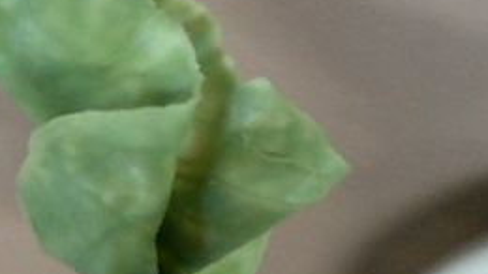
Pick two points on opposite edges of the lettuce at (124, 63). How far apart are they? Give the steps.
Real span ≈ 4.3 cm
Endpoints: (25, 159), (190, 0)
Span in the image = √((190 − 25)² + (159 − 0)²) = 229 px
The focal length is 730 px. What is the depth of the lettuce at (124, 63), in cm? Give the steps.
Depth = focal length × real span / span in the image = 730 × 4.3 / 229 = 13.7 cm
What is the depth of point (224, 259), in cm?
16.0
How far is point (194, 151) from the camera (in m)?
0.141
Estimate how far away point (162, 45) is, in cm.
13.0
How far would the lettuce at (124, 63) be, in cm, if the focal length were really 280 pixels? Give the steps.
Depth = focal length × real span / span in the image = 280 × 4.3 / 229 = 5.3 cm
